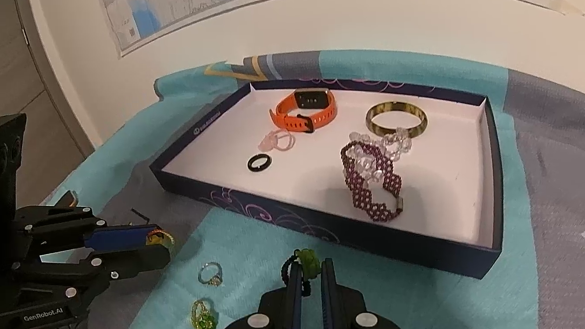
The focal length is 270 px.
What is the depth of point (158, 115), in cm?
43.7
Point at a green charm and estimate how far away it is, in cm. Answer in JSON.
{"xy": [311, 264], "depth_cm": 12.1}
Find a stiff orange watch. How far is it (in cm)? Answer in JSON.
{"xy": [323, 100], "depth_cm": 28.7}
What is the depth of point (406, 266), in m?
0.15
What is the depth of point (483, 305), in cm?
12.1
